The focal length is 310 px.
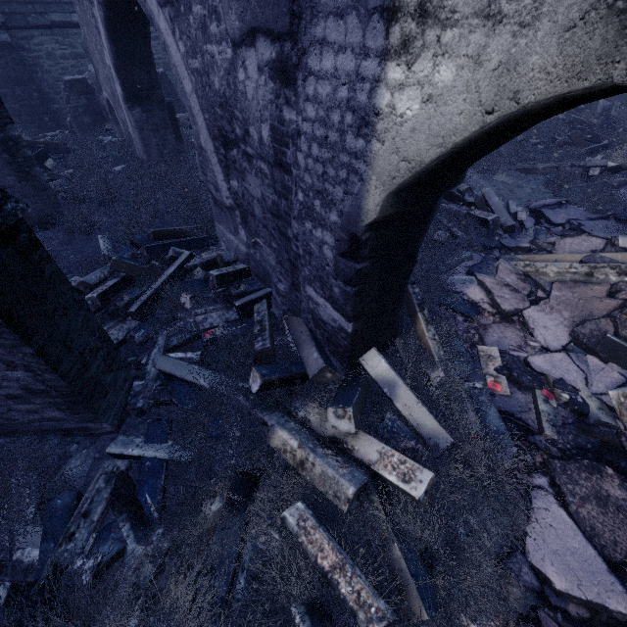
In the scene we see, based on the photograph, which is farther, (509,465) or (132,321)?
(132,321)

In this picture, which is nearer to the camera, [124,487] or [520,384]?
[124,487]

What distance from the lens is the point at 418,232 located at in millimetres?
2609

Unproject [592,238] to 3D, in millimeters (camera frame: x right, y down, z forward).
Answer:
(4338, -1166, 4879)

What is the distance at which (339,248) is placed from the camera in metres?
2.40

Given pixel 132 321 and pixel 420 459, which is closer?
pixel 420 459

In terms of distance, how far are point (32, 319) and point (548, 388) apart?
15.7ft

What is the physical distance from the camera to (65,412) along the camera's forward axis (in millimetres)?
2818

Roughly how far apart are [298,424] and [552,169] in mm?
8690

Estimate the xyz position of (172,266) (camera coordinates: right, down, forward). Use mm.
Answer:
(-2032, -673, 4531)

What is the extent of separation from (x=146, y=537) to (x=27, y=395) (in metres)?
1.52

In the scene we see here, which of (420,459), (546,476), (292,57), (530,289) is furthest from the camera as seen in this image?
(530,289)

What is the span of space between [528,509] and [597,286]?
10.6 feet

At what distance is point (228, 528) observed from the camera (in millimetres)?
2410

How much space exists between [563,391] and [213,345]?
3.94m

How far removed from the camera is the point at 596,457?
2.90 metres

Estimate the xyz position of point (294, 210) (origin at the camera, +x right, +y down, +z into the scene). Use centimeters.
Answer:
(-17, -92, 279)

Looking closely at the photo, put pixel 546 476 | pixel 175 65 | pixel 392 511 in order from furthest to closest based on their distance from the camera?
pixel 175 65
pixel 546 476
pixel 392 511

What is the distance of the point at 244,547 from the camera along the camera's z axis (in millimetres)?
2275

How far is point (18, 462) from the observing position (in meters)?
2.74

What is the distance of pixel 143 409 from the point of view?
3211mm

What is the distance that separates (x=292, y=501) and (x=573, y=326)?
3966 millimetres

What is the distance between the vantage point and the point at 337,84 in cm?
181
